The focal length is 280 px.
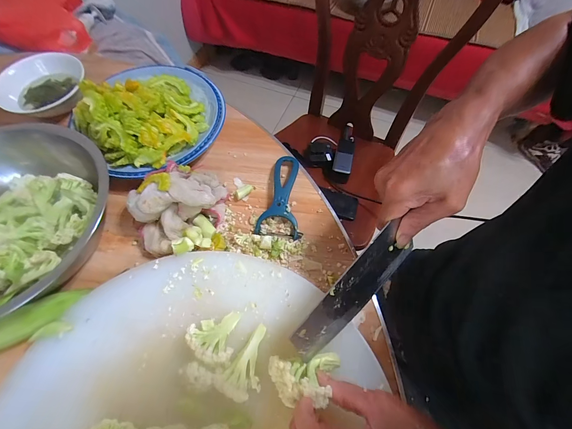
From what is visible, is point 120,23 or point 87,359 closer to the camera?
point 87,359

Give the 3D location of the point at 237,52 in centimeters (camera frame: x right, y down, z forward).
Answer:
(-26.1, -88.1, 150.4)

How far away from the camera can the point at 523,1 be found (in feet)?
3.512

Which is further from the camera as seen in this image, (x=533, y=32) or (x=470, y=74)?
(x=470, y=74)

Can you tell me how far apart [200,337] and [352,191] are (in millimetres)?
617

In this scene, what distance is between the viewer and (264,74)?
162.4 centimetres

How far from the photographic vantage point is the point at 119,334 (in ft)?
1.027

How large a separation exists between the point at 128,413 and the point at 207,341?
0.103 meters

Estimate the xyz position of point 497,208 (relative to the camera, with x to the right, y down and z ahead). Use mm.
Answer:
(923, -26, 1211)

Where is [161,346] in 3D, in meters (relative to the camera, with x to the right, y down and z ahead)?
(-0.139, 0.147, 0.308)

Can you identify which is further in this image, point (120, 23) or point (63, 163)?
point (120, 23)

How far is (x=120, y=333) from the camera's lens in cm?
31.3

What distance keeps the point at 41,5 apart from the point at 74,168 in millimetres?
695

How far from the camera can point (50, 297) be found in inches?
13.15

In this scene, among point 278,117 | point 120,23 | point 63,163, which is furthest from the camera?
point 278,117

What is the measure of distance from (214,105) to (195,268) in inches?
11.38

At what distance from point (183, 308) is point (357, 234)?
50.9cm

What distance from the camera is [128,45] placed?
80.9 centimetres

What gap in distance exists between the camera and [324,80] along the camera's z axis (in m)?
1.457

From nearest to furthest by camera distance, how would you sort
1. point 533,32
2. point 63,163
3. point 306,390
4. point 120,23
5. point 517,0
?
point 306,390 < point 533,32 < point 63,163 < point 120,23 < point 517,0

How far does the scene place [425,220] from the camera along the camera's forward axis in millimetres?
270

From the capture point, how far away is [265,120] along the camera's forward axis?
66.97 inches

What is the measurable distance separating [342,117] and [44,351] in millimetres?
880
